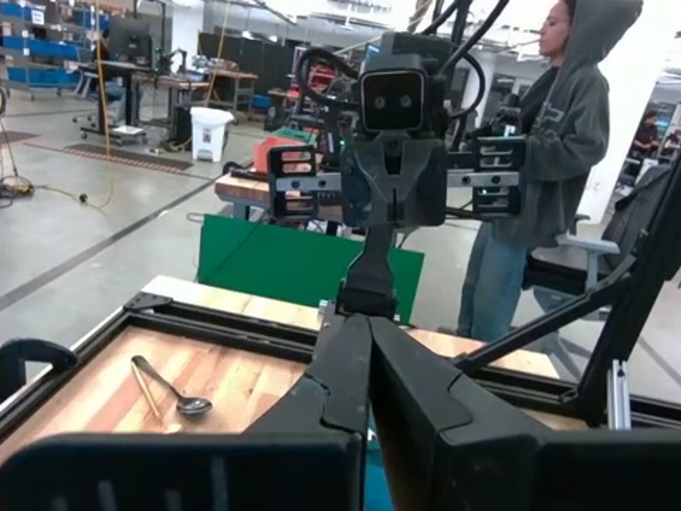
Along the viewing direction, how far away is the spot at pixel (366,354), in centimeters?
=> About 8 centimeters.
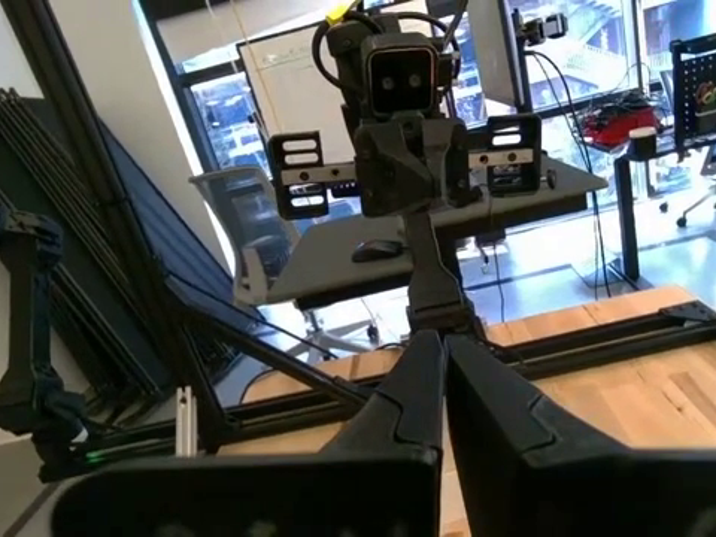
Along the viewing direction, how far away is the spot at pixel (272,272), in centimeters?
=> About 233 centimeters.
